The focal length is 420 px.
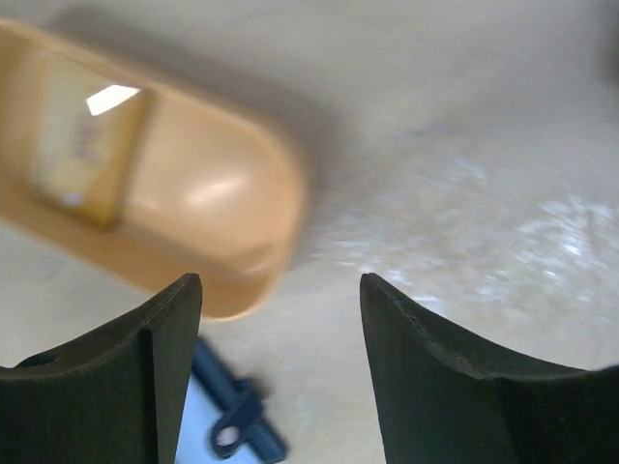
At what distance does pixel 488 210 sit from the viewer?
20.8 cm

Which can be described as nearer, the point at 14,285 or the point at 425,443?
the point at 425,443

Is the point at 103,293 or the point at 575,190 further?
the point at 103,293

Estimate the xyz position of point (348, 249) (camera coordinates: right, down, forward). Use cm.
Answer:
(2.0, 1.0, 22.7)

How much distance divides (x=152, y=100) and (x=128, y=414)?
0.615 ft

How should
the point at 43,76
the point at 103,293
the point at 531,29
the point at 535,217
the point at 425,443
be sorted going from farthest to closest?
the point at 103,293
the point at 43,76
the point at 535,217
the point at 531,29
the point at 425,443

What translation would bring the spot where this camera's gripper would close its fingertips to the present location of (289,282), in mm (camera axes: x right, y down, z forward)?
(-1, 11, 91)

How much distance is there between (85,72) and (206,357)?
0.591ft

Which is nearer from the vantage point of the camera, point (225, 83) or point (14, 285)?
point (225, 83)

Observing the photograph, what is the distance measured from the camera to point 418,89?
7.76 inches

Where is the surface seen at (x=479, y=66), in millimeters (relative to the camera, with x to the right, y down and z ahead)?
(74, -73, 190)

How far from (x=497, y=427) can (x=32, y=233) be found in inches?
9.33

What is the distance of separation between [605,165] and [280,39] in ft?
0.52

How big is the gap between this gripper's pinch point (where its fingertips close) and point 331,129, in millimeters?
94

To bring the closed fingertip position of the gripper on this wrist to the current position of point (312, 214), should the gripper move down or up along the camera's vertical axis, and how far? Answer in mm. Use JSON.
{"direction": "up", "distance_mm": 27}

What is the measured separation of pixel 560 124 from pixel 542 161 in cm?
1.7

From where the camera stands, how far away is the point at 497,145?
0.650 ft

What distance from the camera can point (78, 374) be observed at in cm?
6.0

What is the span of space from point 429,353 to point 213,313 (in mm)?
154

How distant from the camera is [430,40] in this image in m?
0.19

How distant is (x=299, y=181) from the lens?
0.721 feet

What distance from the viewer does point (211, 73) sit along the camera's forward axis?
0.21 metres

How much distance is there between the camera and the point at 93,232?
0.23m

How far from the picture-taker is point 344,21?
0.19 meters

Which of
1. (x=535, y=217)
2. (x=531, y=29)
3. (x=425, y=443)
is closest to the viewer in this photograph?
(x=425, y=443)

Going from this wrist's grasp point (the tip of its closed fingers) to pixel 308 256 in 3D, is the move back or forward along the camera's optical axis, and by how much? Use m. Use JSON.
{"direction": "forward", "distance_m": 0.084}

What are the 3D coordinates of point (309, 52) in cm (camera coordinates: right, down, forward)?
(0.0, -8.5, 20.1)
